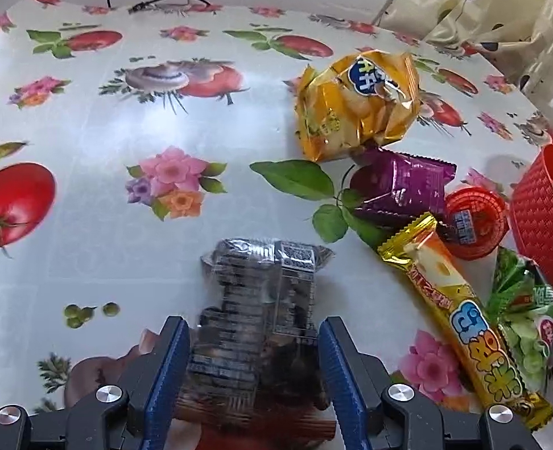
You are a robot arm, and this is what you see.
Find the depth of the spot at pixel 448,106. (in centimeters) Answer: 35.3 cm
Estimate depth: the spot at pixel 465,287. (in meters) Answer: 0.152 m
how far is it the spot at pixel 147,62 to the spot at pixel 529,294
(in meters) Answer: 0.338 m
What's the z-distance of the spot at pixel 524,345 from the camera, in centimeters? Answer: 13.1 cm
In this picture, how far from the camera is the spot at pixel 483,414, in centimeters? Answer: 6.7 cm
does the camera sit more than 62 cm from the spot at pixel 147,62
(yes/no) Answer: No
